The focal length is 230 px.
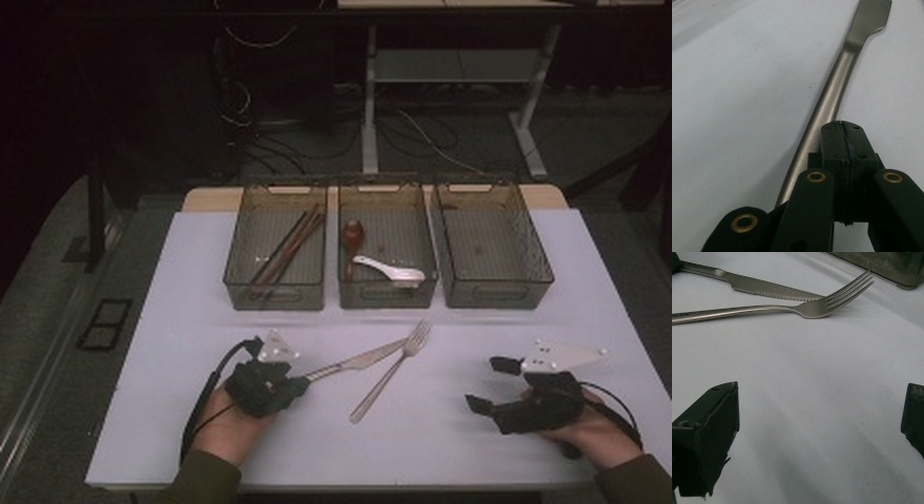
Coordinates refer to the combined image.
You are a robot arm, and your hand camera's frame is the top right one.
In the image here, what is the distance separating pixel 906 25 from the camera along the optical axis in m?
0.142

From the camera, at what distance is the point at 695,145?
0.379 feet

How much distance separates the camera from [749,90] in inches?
4.96

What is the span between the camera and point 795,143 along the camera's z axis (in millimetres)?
115

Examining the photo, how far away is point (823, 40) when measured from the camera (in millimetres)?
138

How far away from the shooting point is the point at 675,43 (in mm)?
137

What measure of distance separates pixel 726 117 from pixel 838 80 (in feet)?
0.208

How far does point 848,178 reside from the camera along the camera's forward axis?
0.247ft

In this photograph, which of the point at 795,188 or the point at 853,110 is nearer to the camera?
the point at 795,188

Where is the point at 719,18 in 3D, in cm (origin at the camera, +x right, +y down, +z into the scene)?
(-4.7, -6.6, 14.3)

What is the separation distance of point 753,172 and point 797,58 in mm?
69

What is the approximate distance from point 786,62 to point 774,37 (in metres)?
0.020

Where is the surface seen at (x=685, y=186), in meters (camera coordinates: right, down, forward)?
(-0.051, 0.027, 0.109)

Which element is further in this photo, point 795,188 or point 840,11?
point 840,11

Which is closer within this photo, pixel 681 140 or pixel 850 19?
pixel 681 140

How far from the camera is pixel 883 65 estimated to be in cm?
13.1

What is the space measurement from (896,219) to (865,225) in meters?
0.040
